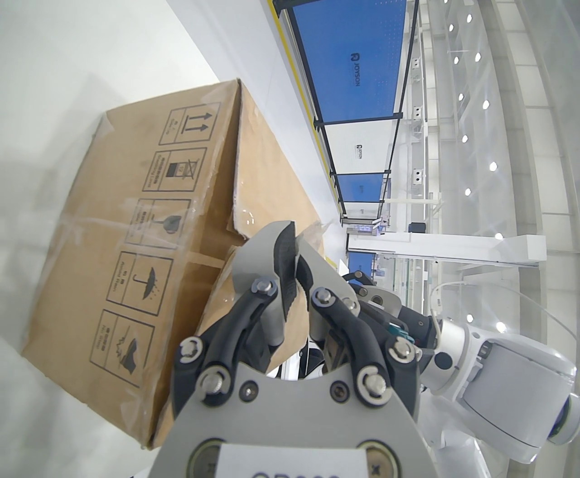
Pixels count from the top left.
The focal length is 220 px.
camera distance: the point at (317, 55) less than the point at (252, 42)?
No
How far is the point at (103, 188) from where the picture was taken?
Looks like 0.16 metres.
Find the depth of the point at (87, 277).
It's 0.14 metres away.
